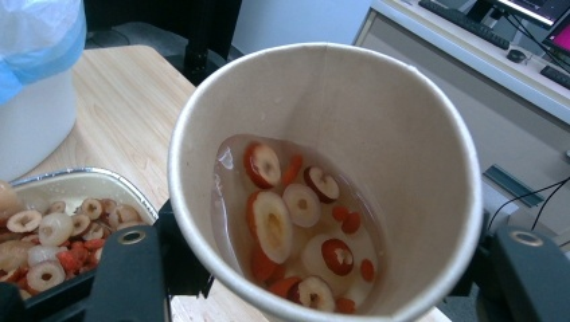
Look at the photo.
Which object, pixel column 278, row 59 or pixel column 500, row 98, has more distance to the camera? pixel column 500, row 98
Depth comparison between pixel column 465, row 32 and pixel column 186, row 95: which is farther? pixel column 465, row 32
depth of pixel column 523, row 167 about 112.9 cm
